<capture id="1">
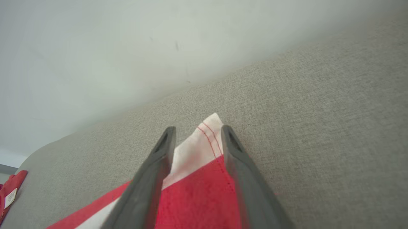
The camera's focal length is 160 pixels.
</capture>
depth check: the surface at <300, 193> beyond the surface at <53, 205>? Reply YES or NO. NO
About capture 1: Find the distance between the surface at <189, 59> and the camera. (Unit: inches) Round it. 13
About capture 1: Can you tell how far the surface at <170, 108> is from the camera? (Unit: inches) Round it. 9
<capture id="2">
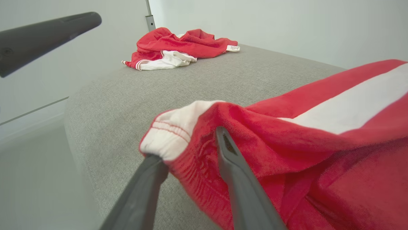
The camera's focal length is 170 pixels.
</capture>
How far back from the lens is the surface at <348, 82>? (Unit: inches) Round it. 6
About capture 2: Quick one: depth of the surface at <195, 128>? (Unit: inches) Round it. 4
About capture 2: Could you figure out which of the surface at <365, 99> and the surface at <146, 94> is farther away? surface at <146, 94>
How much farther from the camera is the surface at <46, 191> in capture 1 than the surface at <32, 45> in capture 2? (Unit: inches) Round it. 6
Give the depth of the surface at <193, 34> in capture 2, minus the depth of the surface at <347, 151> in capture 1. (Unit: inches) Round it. 12
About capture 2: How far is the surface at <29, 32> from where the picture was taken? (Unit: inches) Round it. 4
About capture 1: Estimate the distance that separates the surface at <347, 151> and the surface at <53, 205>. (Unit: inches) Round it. 14
